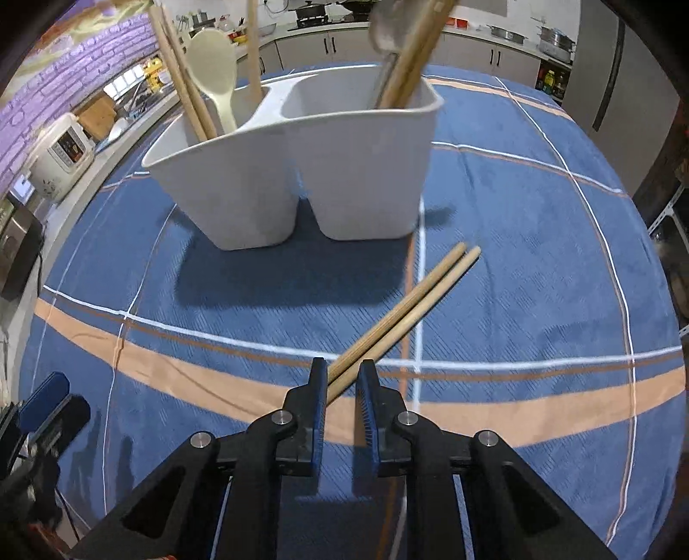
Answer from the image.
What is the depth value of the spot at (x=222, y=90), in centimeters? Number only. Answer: 11.6
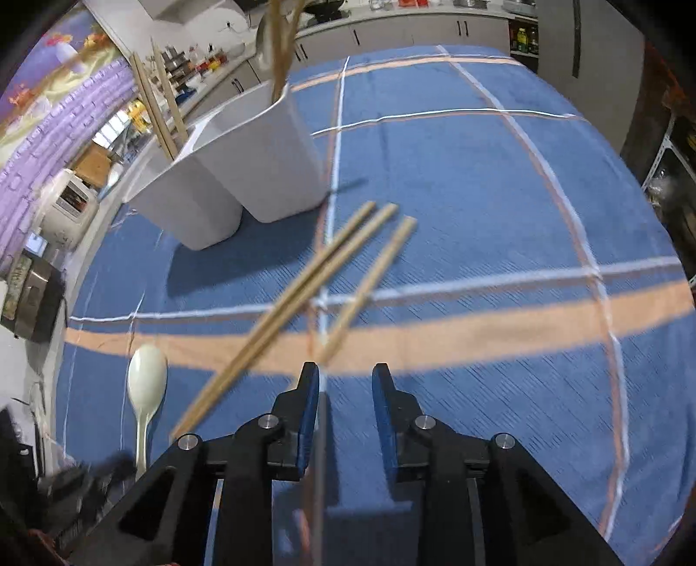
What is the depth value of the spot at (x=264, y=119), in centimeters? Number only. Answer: 12.2
